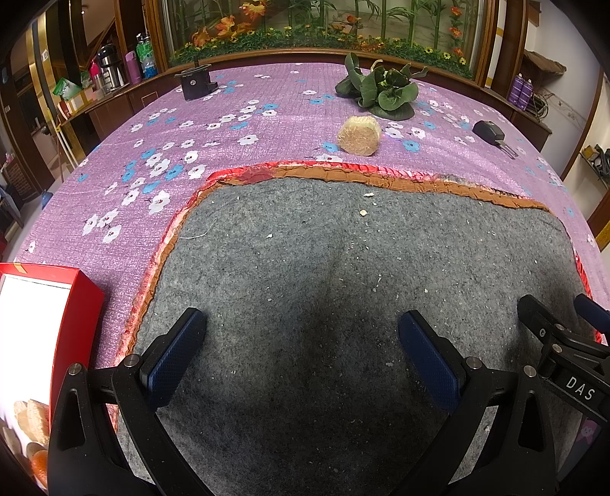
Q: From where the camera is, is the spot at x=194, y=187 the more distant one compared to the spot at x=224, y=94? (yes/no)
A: no
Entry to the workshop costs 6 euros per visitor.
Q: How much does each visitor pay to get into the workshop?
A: 6 euros
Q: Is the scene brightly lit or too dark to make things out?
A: Brightly lit
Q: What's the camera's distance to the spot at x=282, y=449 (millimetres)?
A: 74 mm
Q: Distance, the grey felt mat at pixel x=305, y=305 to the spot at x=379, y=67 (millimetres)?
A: 313 mm
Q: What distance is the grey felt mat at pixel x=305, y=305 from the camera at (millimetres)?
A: 117 mm
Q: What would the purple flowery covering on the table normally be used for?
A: It is normally used to protect and decorate a table.
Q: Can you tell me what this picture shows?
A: Black gripper jaws reach over a grey mat on a table with a purple floral cover, with a leafy green plant, a pale lump and a red-edged box around it.
